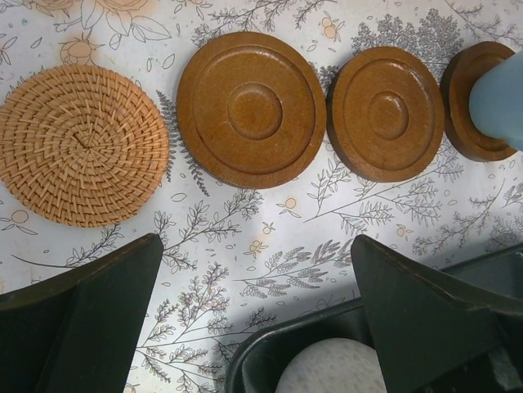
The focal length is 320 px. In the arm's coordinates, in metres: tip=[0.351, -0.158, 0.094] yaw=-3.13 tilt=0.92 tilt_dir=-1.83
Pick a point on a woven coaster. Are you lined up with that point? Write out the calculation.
Woven coaster: at (81, 146)
Going straight down, the gripper lands at: (220, 226)
Error right in the picture: about -0.087 m
Error up in the picture: about 0.052 m
Picture right, in the arm's axes = (cos(yaw), sin(yaw)) = (cos(-3.13), sin(-3.13)) = (-1.000, -0.012)
Picture up, in the arm's axes = (-sin(yaw), cos(yaw)) = (0.012, -1.000)
Move = error right * picture right + error up * picture up = -0.087 * (-1.000, -0.012) + 0.052 * (0.012, -1.000) = (0.088, -0.051) m
Goal = tip + move = (0.351, -0.158) + (0.088, -0.051) = (0.439, -0.209) m
Length of the move = sqrt(0.088^2 + (-0.051)^2) = 0.102 m
Lined up (within 0.02 m)? 0.102 >= 0.02, so no
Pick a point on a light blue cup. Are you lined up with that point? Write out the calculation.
Light blue cup: at (497, 98)
Going straight down, the gripper lands at: (220, 226)
Error right in the picture: about 0.220 m
Error up in the picture: about 0.100 m
Picture right, in the arm's axes = (cos(yaw), sin(yaw)) = (cos(-3.13), sin(-3.13)) = (-1.000, -0.012)
Picture up, in the arm's axes = (-sin(yaw), cos(yaw)) = (0.012, -1.000)
Move = error right * picture right + error up * picture up = 0.220 * (-1.000, -0.012) + 0.100 * (0.012, -1.000) = (-0.219, -0.103) m
Goal = tip + move = (0.351, -0.158) + (-0.219, -0.103) = (0.132, -0.261) m
Length of the move = sqrt((-0.219)^2 + (-0.103)^2) = 0.242 m
Lined up (within 0.02 m)? 0.242 >= 0.02, so no
